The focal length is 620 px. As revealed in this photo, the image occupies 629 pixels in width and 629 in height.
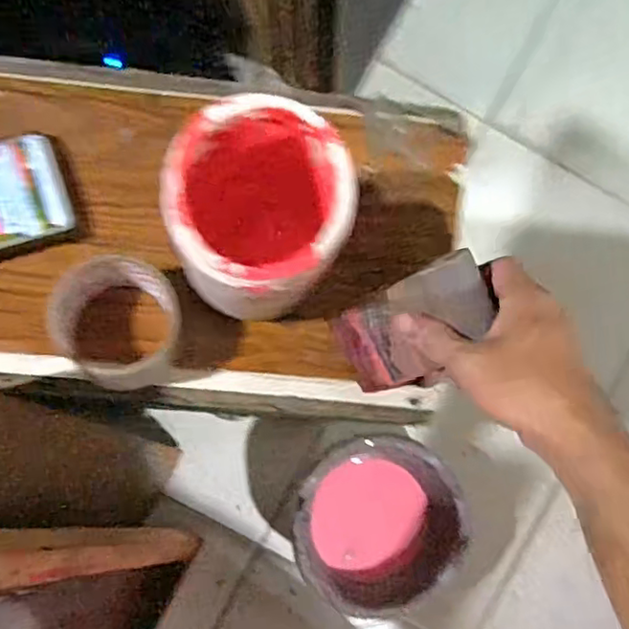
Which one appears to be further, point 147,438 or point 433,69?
point 433,69

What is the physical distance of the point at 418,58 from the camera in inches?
47.12

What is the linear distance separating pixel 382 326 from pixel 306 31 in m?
0.66

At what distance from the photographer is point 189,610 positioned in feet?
3.13

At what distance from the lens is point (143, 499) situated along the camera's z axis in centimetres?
94.5

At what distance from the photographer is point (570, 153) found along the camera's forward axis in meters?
1.22

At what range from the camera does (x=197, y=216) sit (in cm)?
44.1

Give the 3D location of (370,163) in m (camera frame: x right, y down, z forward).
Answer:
(0.039, -0.107, 0.507)

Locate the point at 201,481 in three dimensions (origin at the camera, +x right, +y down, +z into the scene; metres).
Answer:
(-0.191, 0.280, 0.990)

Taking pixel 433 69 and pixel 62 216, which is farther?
pixel 433 69

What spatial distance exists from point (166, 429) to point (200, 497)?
12.9 cm

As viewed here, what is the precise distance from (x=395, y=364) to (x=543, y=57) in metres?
0.99

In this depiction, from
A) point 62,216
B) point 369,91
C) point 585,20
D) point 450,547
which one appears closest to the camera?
point 62,216

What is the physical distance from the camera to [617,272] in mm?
1247

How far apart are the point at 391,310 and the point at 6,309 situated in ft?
1.01

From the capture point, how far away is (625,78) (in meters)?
1.28

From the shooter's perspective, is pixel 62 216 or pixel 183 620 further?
pixel 183 620

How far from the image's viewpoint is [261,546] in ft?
3.28

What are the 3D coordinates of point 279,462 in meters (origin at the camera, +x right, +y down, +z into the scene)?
(-0.061, 0.250, 1.003)

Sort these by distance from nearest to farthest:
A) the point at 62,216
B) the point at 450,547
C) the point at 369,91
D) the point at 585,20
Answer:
the point at 62,216 → the point at 450,547 → the point at 369,91 → the point at 585,20

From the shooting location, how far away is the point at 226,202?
444mm

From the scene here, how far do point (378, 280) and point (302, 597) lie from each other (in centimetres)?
70.6

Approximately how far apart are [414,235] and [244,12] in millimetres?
645
